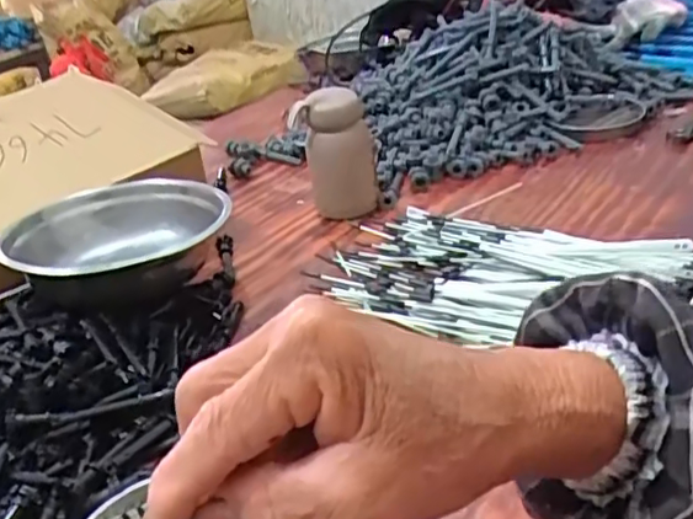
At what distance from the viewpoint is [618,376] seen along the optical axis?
0.813 feet

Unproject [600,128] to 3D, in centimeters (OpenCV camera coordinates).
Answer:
(32.7, -16.9, 93.4)

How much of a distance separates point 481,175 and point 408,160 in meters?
0.102

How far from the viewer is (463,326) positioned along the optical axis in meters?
0.572

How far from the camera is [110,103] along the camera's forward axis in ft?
3.116

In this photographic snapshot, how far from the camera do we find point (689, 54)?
1.052m

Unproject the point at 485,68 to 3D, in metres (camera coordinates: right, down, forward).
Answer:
(0.190, -0.262, 0.990)

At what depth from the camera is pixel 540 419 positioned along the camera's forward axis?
231 mm

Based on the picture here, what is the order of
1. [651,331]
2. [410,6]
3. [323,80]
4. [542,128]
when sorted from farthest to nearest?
[323,80], [410,6], [542,128], [651,331]

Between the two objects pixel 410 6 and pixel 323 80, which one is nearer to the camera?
pixel 410 6

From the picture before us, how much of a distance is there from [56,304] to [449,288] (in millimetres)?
363

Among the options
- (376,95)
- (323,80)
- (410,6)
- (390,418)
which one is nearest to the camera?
(390,418)

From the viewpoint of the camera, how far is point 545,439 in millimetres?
232

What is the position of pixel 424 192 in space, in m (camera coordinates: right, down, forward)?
(0.094, -0.081, 0.871)

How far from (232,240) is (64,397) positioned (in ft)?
1.018

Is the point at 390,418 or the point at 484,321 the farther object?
the point at 484,321

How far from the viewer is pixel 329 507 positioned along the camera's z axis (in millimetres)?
209

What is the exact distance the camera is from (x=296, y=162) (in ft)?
3.352

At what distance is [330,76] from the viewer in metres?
1.383

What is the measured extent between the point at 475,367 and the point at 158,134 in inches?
32.23

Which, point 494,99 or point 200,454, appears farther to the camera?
point 494,99

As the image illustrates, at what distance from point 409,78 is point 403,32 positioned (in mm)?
367

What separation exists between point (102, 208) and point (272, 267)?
188 millimetres
